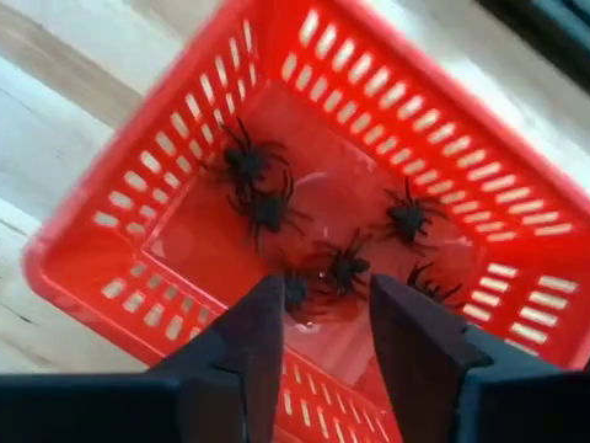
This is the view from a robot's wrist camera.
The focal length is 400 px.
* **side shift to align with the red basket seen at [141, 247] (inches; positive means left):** 2.7
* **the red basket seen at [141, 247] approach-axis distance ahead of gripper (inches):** 1.7
